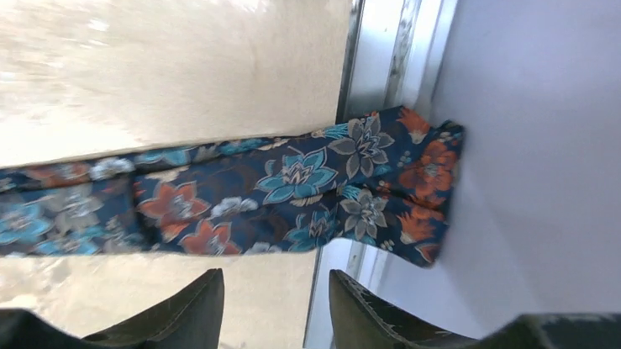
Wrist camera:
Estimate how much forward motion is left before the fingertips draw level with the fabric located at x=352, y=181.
2.6 in.
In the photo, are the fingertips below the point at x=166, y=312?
No.
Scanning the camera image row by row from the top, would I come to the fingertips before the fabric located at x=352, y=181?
No.
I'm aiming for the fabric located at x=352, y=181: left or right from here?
Right.
